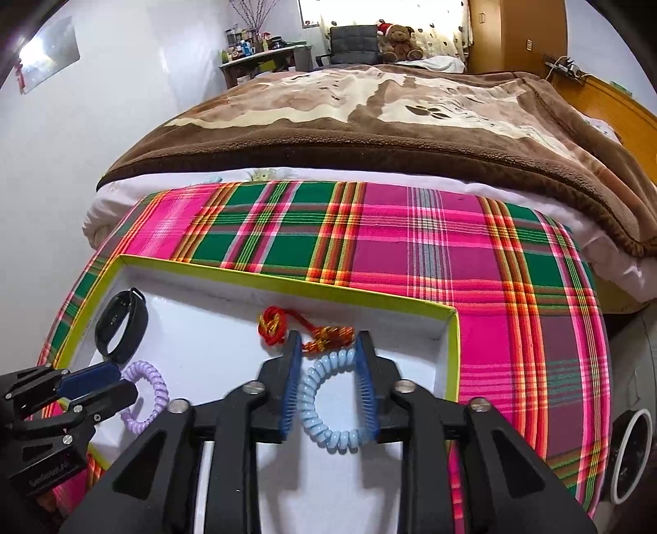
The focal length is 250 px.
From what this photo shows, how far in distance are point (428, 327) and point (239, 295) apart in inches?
4.57

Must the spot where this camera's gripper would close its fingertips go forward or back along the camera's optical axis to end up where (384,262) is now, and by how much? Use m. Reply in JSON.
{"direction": "forward", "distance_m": 0.048}

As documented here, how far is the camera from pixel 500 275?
0.15 meters

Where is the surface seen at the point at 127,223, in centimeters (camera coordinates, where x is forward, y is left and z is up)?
(27.4, 28.4, 7.5)

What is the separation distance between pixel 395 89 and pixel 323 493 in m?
1.07

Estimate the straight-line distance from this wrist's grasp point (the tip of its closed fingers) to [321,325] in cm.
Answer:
1.9

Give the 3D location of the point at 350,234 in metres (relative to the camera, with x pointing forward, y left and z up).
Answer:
(0.197, -0.019, 0.033)

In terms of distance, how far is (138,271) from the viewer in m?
0.18

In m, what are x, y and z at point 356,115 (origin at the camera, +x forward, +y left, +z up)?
(0.517, -0.073, 0.386)

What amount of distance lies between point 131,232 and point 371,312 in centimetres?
31.6

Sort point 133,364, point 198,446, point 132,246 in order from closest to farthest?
point 198,446 < point 133,364 < point 132,246

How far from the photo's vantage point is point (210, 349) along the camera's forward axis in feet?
0.49

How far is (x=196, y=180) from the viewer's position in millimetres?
403

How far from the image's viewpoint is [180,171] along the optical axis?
427 millimetres

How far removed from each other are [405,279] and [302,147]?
286mm

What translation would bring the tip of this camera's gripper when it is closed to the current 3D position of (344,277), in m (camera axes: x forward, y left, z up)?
(0.044, -0.011, 0.036)

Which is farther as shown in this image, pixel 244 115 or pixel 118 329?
pixel 244 115

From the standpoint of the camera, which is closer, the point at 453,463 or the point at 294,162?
the point at 453,463

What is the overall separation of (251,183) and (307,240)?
0.412 feet

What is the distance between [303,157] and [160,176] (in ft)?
1.10

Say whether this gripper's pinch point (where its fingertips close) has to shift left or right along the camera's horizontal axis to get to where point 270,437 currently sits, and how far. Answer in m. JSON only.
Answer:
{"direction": "left", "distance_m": 0.017}

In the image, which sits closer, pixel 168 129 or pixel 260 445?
pixel 260 445

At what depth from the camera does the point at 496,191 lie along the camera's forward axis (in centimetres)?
27.8

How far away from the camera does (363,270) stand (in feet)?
0.57

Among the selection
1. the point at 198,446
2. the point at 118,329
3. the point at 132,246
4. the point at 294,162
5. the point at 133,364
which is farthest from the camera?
the point at 294,162

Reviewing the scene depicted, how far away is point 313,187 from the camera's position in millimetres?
241

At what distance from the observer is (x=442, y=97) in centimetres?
68.1
